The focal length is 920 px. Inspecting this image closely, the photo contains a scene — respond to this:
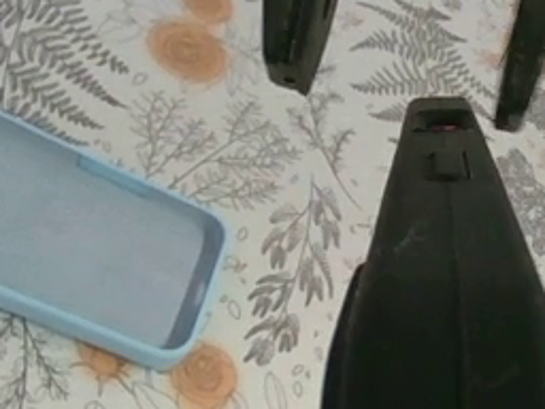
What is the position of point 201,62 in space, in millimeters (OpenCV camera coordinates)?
(-33, -69, 469)

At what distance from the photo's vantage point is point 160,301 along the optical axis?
37.7 cm

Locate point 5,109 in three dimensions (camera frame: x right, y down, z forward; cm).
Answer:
(-10.8, -3.9, 40.6)

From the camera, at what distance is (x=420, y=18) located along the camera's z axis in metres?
0.572

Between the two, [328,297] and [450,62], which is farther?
[450,62]

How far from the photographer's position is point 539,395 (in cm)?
6.1

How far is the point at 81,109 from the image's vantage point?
0.421 m

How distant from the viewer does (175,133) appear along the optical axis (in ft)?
1.430

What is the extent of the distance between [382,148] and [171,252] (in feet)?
0.481

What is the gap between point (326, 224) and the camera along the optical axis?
1.448ft

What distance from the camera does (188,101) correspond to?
451 mm

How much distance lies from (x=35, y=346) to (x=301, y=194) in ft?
0.488

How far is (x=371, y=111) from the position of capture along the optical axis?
0.501 m

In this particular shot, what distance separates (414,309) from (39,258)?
0.317 m

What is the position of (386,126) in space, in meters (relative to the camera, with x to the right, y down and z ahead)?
(0.063, -0.042, 0.501)

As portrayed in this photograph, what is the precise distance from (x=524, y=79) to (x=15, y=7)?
0.325 m

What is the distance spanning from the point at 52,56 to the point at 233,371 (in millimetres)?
165

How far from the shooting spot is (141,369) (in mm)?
361

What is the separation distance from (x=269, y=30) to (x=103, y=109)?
27.0 centimetres
